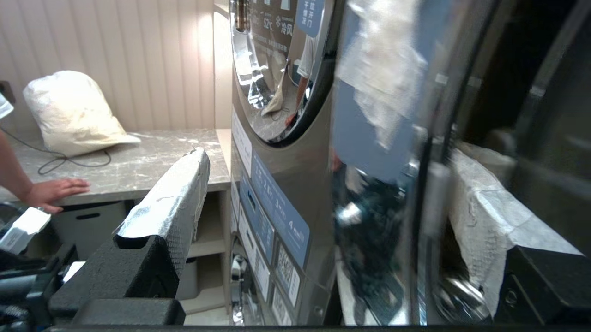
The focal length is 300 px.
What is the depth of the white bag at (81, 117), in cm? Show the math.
Actual span ≈ 34.3 cm
Edge pixels: (61, 71), (96, 151)
Apparent span = √((96 - 61)² + (151 - 71)²) = 87 px
Distance from the camera = focal length · actual span / apparent span = 300 · 34.3 / 87 = 118.3 cm
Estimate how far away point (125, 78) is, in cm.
136.4
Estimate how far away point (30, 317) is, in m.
0.36
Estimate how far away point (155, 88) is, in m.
1.43
